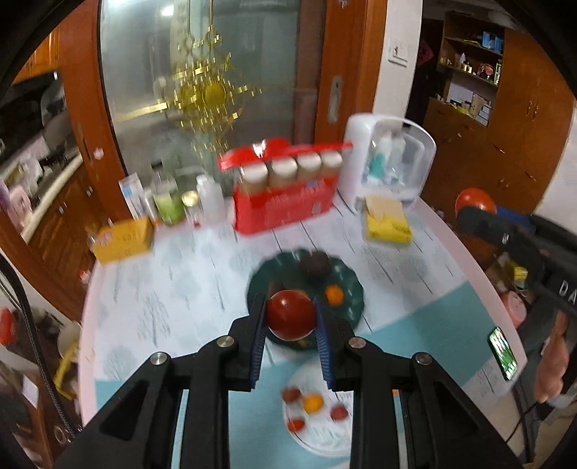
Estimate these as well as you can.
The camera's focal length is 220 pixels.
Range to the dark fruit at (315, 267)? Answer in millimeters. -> 450 millimeters
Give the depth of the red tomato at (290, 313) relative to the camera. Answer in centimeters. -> 10.3 centimeters
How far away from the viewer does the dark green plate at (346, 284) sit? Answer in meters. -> 0.462 meters
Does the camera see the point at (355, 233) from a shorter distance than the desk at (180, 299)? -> No
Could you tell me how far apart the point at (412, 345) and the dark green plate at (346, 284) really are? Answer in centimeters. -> 20.3 centimeters
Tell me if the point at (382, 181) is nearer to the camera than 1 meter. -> Yes
